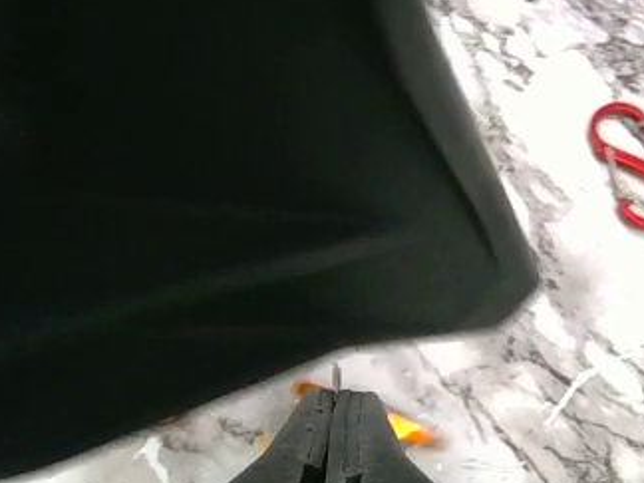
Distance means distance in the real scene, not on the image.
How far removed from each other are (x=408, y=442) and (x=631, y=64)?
16.5 cm

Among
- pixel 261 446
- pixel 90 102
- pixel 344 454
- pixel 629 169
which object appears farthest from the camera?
pixel 629 169

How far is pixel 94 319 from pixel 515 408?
19.2 cm

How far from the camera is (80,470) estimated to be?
0.811 ft

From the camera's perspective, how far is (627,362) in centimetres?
24.4

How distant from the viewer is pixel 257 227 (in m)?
0.079

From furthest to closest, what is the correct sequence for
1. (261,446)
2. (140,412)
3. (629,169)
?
1. (629,169)
2. (261,446)
3. (140,412)

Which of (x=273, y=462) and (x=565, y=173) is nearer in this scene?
(x=273, y=462)

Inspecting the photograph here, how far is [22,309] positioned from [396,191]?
3.8 centimetres

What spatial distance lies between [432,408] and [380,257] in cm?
16.4

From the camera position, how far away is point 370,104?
7.1 centimetres

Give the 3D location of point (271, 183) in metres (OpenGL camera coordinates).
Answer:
(-0.005, 0.005, -0.075)

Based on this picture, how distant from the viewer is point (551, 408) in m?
0.240

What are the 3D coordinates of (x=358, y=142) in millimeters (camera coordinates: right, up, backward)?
(4, 9, -74)

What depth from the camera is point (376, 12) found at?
63 mm

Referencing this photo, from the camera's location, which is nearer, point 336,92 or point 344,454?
point 336,92

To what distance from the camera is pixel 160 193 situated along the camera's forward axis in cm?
7.1

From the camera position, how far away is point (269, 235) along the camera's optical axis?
80 mm

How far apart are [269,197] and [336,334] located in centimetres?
2.9

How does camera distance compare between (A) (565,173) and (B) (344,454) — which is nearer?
(B) (344,454)

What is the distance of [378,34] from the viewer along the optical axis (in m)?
0.065

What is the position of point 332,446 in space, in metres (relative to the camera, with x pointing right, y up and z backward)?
(0.002, -0.029, -0.109)

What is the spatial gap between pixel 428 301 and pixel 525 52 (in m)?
0.219
